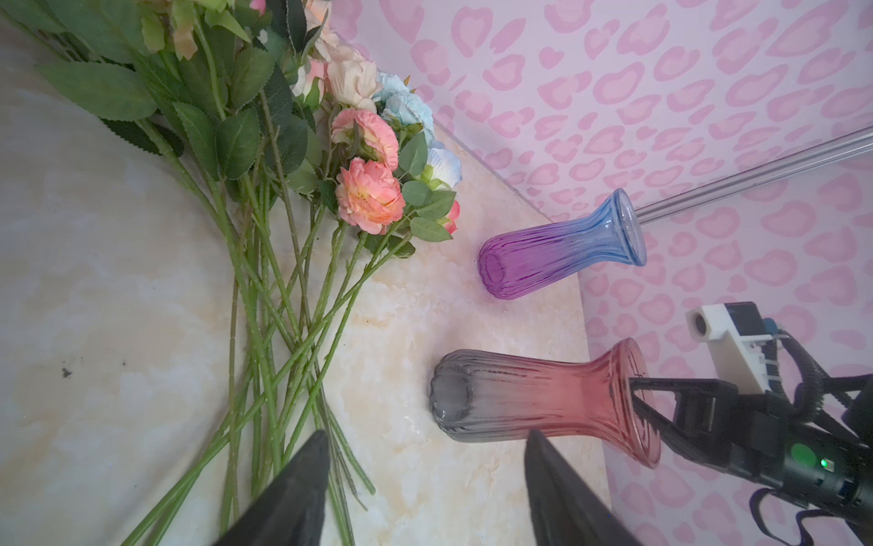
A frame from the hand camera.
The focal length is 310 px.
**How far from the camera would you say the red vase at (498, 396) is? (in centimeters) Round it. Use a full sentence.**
From the viewpoint of this photo, the red vase at (498, 396) is 33 centimeters away.

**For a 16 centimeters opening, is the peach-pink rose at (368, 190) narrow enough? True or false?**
True.

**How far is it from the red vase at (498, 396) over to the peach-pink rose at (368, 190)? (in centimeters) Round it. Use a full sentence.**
The distance separating the red vase at (498, 396) and the peach-pink rose at (368, 190) is roughly 24 centimeters.

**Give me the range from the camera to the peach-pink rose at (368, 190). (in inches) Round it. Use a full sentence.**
Looking through the camera, the peach-pink rose at (368, 190) is about 12 inches away.

